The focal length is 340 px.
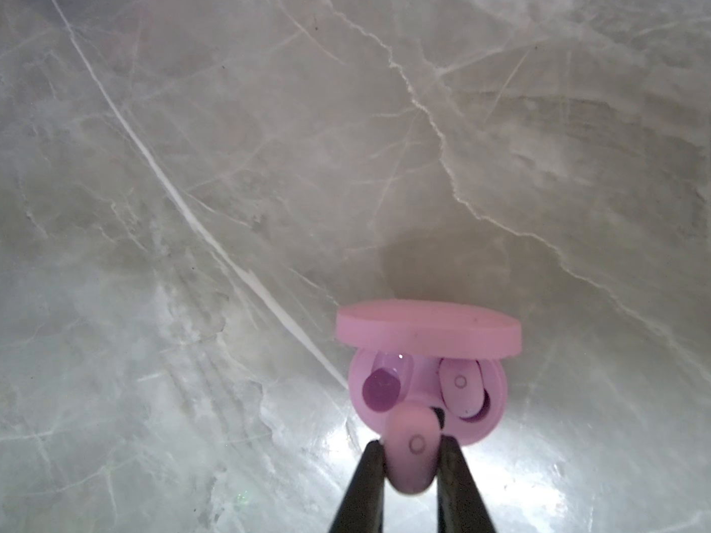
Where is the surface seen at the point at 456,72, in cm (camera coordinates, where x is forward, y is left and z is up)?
(14.0, -4.4, 7.8)

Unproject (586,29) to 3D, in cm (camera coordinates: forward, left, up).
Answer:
(12.6, -9.4, 9.1)

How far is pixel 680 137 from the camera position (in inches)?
4.56

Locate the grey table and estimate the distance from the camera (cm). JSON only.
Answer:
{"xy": [602, 173], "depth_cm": 12.3}

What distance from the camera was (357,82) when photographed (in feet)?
0.50

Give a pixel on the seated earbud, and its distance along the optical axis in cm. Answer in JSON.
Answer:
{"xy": [461, 392], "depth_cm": 11.4}

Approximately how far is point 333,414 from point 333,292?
0.165ft

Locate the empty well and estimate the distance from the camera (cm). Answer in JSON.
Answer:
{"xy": [382, 390], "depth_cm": 13.3}

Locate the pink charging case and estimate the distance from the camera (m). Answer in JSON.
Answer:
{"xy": [495, 408], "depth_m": 0.116}

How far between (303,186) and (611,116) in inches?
5.18

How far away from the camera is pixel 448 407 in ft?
0.39

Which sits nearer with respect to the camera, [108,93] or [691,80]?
[691,80]

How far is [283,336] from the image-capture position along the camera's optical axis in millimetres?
160

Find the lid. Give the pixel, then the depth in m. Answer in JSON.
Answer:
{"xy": [427, 330], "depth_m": 0.089}

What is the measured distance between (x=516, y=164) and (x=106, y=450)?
0.745 ft

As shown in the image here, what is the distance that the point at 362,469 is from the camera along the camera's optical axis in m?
0.08

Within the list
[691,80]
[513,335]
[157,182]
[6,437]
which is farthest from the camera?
[6,437]

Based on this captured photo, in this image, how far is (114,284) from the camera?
183 millimetres

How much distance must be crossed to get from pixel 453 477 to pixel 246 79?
171 mm

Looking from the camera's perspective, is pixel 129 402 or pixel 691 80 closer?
pixel 691 80

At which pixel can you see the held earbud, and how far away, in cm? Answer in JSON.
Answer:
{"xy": [414, 469], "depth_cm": 8.3}

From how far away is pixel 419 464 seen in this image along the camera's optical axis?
83 mm

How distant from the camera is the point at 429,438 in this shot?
0.275ft
